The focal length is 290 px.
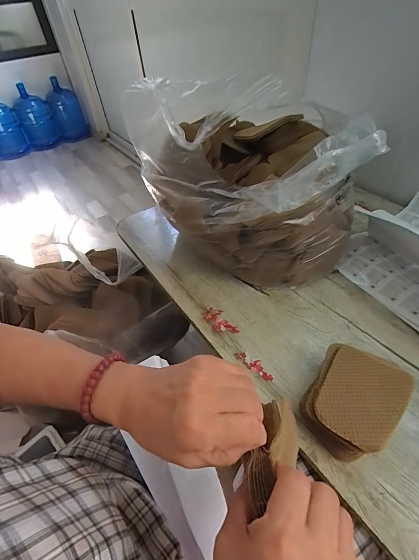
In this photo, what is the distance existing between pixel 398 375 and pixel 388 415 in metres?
0.059

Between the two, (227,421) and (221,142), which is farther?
(221,142)

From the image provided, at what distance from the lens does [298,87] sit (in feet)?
3.029

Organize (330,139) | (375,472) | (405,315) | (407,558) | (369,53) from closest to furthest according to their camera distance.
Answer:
(407,558)
(375,472)
(330,139)
(405,315)
(369,53)

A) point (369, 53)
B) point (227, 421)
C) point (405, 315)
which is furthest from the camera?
point (369, 53)

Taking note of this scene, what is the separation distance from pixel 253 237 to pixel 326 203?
124 mm

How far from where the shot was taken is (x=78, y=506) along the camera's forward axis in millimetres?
206

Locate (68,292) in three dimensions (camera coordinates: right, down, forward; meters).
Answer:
(-0.379, 0.033, 0.787)

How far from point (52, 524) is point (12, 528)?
2.3cm

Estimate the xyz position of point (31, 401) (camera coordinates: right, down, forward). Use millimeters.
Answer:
(-172, 117, 282)

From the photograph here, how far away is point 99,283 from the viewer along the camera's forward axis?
2.590 ft

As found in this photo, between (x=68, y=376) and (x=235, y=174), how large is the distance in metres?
0.487

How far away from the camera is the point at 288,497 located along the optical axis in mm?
184

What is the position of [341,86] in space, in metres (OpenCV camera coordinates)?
(0.436, -0.641, 0.967)

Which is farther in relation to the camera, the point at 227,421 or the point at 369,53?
the point at 369,53

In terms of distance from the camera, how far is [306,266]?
0.529 m

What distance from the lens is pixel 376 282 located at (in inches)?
21.85

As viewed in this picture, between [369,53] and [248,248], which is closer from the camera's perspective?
[248,248]

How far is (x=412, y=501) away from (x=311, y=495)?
0.242 meters

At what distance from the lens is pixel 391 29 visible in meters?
0.863

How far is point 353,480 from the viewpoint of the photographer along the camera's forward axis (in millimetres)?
347

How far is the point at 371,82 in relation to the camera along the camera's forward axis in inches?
38.87

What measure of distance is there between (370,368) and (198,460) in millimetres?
292
